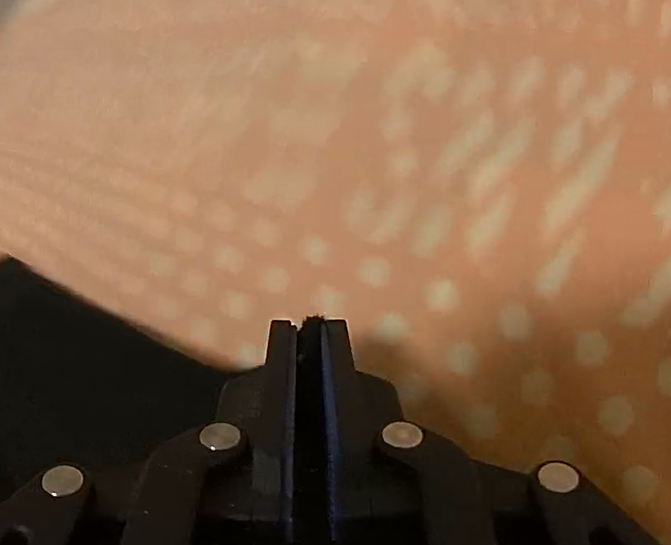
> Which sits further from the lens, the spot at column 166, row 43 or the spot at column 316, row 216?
the spot at column 166, row 43
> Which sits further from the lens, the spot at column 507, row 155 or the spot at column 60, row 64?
the spot at column 60, row 64
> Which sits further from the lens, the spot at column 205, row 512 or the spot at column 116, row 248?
the spot at column 116, row 248
